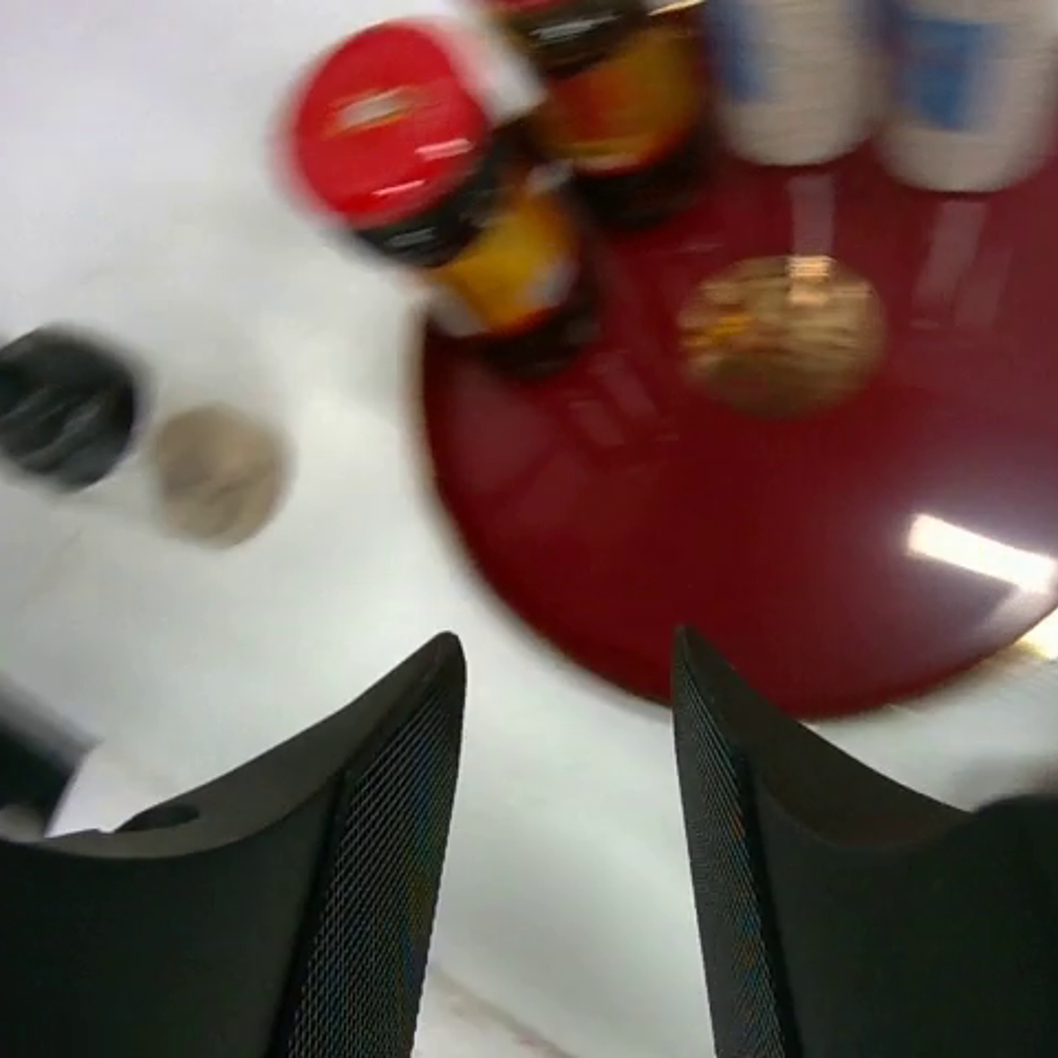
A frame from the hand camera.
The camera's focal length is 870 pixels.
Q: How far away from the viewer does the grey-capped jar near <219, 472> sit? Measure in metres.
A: 0.382
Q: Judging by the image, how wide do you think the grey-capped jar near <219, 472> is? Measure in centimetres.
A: 5.8
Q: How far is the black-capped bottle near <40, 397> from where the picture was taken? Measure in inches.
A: 11.9
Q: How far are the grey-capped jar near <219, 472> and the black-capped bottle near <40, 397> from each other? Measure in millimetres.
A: 88
